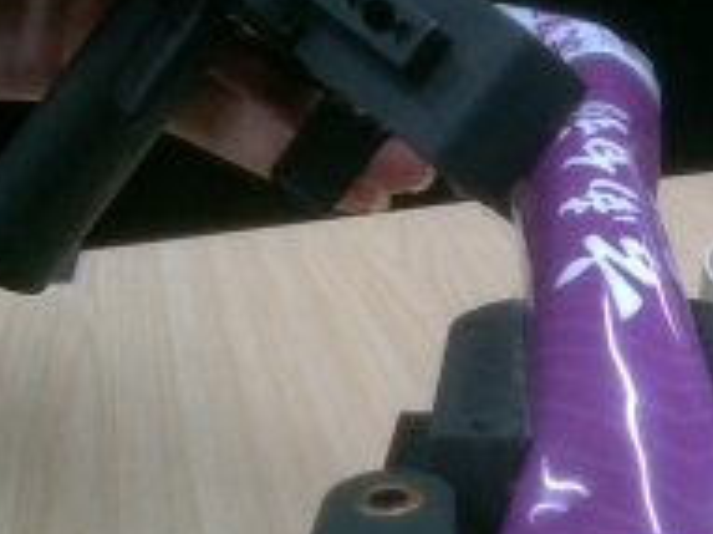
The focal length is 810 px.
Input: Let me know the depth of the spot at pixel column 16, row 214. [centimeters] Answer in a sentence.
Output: It's 20.5 cm away.
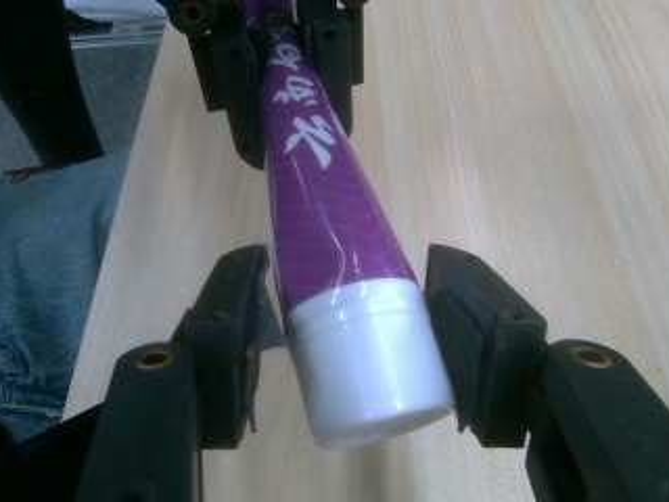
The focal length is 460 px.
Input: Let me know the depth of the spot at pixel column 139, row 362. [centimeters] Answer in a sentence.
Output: It's 6.2 cm away.
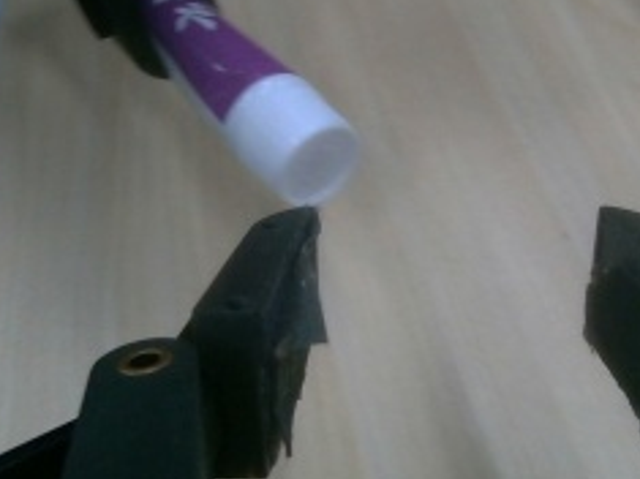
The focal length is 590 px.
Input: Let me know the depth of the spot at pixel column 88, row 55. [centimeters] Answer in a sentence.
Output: It's 25.6 cm away.
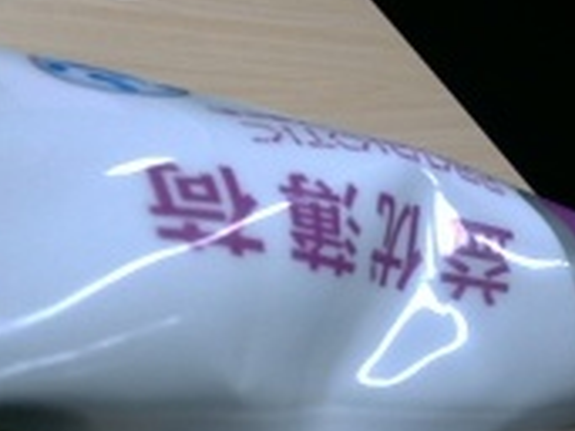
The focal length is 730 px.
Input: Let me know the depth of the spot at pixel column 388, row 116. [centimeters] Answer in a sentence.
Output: It's 49.3 cm away.
